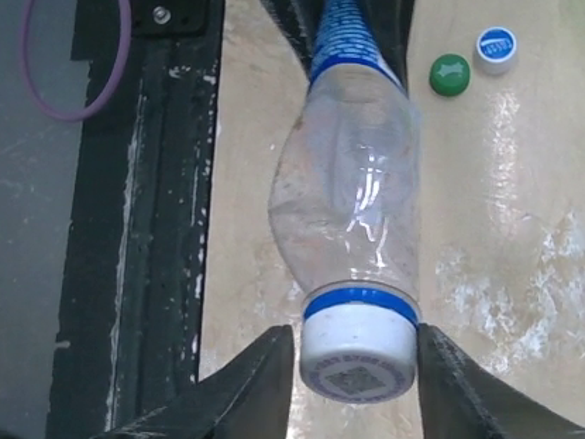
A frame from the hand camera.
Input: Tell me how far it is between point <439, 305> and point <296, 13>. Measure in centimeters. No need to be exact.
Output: roughly 25 centimeters
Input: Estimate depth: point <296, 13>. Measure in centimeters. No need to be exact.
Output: roughly 20 centimeters
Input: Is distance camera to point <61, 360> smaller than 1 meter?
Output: yes
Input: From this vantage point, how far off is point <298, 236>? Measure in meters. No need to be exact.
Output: roughly 0.16 meters
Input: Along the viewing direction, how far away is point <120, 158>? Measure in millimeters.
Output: roughly 461 millimeters
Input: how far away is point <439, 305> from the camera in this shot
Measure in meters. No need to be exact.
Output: roughly 0.38 meters
